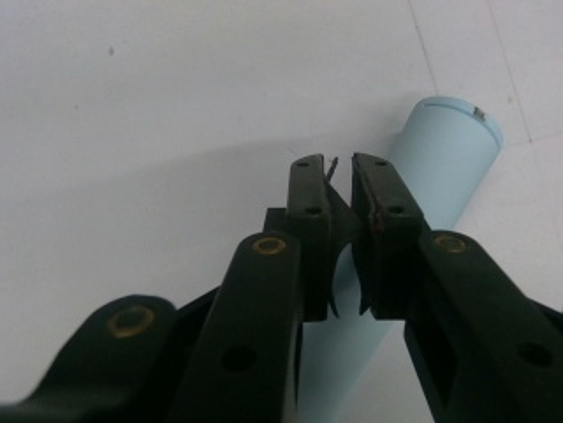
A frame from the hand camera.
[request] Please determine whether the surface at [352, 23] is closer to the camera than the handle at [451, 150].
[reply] No.
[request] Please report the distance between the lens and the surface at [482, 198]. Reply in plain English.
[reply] The surface at [482, 198] lies at roughly 13.2 centimetres from the camera.
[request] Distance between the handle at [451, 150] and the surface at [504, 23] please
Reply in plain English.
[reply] The 3D distance between the handle at [451, 150] and the surface at [504, 23] comes to 7.1 centimetres.
